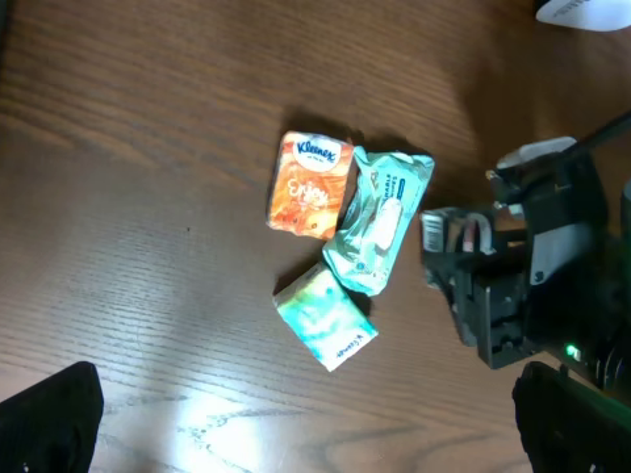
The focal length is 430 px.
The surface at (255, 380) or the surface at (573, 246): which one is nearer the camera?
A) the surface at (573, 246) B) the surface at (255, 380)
A
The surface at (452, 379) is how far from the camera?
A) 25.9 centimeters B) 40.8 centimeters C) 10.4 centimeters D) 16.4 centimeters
B
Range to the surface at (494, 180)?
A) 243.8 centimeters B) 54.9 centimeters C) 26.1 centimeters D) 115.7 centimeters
C
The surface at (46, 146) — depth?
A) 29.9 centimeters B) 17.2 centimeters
A
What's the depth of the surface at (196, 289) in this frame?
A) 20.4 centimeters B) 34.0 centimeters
B
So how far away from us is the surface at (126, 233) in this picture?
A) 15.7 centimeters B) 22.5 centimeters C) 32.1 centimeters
C
